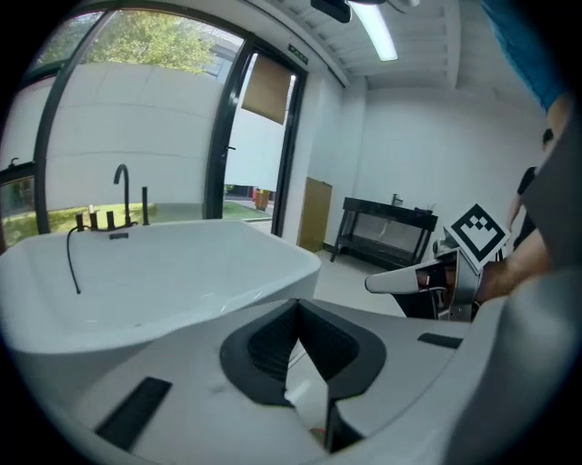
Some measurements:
<question>Give me the difference in range between the spot at pixel (311, 114) and the spot at pixel (364, 298), the first being farther. In metres, please. Round it.</question>
<answer>0.3</answer>
<question>Find the depth of the spot at pixel (355, 126). In metres, please. Round it.</question>
<answer>1.6</answer>
<question>is the spot at pixel (379, 252) further away than 0.87 m from cam</question>
<answer>Yep</answer>
<question>How far into the scene is the spot at pixel (377, 121), counting from the camera in metres? Round it.</question>
<answer>1.5</answer>
<question>Camera distance of the spot at pixel (365, 160) in metres? Round it.</question>
<answer>1.8</answer>
<question>Depth to the spot at pixel (332, 250), please. In metres, please. Round it.</question>
<answer>2.1</answer>
